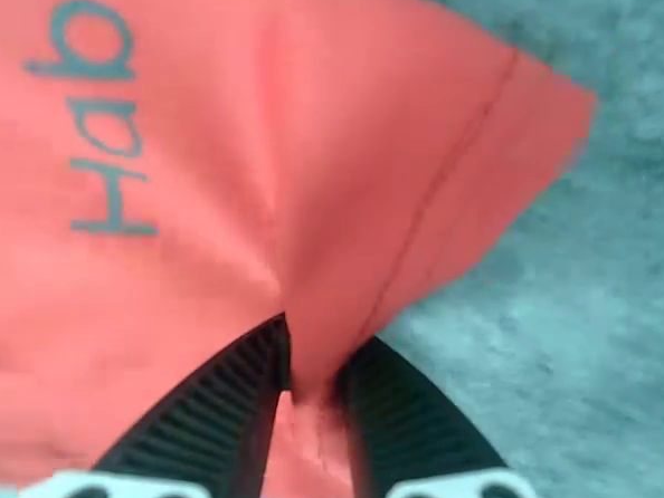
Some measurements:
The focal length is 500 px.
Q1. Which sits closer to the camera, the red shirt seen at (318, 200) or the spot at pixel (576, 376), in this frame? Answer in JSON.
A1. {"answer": "red shirt seen at (318, 200)"}

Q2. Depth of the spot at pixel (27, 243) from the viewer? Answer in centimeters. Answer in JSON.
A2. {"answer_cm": 12}

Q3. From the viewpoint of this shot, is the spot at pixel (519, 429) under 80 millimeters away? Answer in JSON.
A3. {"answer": false}

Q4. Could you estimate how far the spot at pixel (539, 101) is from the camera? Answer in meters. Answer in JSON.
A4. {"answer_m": 0.09}

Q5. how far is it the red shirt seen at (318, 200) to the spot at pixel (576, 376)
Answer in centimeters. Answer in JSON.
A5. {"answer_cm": 8}

